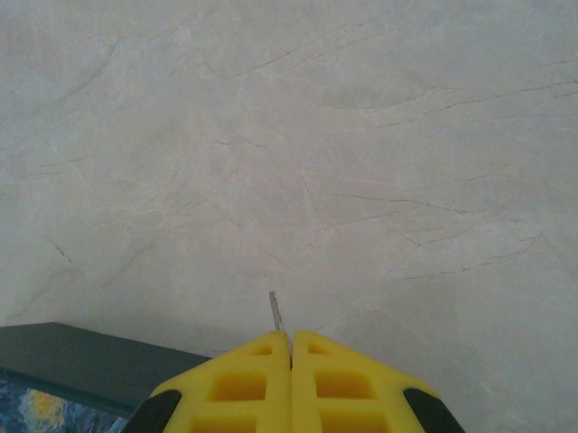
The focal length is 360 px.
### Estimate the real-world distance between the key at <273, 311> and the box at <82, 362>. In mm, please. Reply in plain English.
It's about 81 mm.

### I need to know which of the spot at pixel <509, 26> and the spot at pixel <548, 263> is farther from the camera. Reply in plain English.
The spot at pixel <509, 26>.

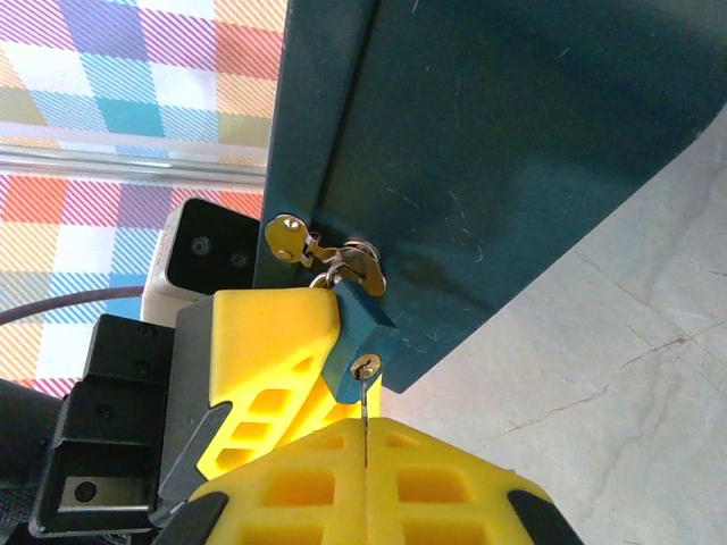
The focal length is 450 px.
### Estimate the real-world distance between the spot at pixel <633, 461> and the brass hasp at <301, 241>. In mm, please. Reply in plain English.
It's about 135 mm.

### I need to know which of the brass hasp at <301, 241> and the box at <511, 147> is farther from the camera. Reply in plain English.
The brass hasp.

